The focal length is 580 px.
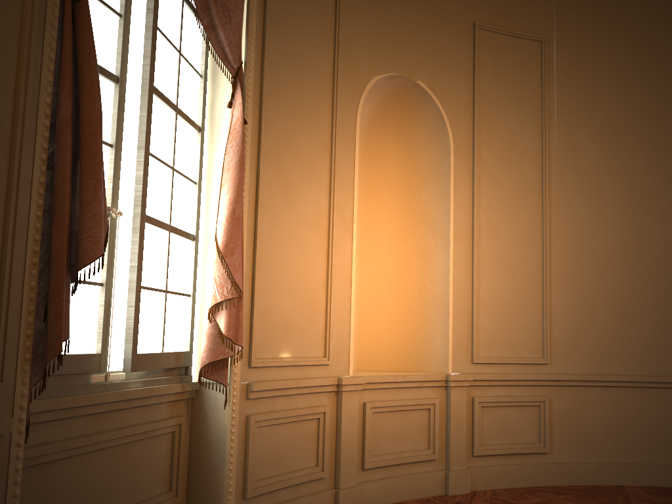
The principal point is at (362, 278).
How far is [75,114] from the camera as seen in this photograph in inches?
82.8

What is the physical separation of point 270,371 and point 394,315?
157cm

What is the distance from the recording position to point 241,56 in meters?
3.29

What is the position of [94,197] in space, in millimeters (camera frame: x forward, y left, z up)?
(1997, 922, 280)

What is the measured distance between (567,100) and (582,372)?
2.33 m

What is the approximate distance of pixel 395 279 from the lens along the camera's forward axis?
15.6 feet

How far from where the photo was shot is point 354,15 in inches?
163

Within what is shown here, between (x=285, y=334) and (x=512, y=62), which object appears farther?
(x=512, y=62)

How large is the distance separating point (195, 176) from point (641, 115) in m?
3.92

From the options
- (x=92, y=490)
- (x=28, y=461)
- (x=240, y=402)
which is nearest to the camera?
(x=28, y=461)

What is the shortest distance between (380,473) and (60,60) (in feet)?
10.3

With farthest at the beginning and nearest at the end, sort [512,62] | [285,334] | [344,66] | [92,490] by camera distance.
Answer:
[512,62] > [344,66] > [285,334] > [92,490]

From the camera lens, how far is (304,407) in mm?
3616

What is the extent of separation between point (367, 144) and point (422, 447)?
7.94 ft

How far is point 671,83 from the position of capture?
508 cm

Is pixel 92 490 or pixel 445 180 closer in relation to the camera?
pixel 92 490

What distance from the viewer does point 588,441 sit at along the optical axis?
188 inches

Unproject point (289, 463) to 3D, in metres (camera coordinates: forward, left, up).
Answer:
(3.50, 0.44, -1.11)

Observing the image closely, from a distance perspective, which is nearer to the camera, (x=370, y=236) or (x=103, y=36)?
(x=103, y=36)

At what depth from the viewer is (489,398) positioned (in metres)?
4.57

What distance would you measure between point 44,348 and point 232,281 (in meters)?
1.09

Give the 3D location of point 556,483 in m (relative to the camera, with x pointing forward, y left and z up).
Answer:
(4.67, -1.55, -1.65)

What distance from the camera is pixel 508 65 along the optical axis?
16.2 ft
